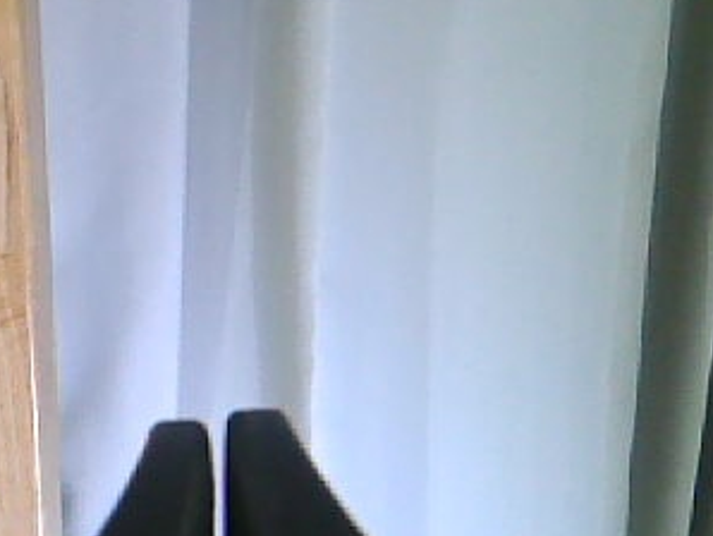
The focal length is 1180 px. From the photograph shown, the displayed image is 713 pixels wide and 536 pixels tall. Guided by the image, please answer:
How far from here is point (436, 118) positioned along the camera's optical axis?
77.9 centimetres

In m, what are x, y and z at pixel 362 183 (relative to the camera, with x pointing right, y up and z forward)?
(0.004, 0.054, 0.753)

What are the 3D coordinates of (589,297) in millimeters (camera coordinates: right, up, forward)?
(153, -19, 814)

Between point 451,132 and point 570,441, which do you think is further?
point 570,441

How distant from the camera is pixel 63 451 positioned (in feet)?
2.698

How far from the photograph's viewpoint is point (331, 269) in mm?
754

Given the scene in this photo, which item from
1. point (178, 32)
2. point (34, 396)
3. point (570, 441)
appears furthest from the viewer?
point (570, 441)

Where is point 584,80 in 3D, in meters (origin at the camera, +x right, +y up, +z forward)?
(0.143, 0.119, 0.768)

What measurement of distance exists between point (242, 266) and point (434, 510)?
22.6 cm

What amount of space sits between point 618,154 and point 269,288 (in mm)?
239

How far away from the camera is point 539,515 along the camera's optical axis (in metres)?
0.865

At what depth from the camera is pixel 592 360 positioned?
82.8 centimetres

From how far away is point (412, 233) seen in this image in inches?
31.49

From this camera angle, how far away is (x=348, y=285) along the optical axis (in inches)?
30.26

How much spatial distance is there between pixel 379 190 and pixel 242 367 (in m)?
0.160

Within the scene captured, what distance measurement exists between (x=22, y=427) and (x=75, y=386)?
0.361 feet

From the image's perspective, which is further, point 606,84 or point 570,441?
point 570,441

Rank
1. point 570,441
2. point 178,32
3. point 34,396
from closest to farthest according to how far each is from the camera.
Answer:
1. point 34,396
2. point 178,32
3. point 570,441

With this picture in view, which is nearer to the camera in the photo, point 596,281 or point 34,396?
point 34,396

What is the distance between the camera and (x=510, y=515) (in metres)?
0.866

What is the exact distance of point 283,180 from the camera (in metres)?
0.740

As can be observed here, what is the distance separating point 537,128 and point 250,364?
24.8cm

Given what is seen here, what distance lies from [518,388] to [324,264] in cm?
17.9
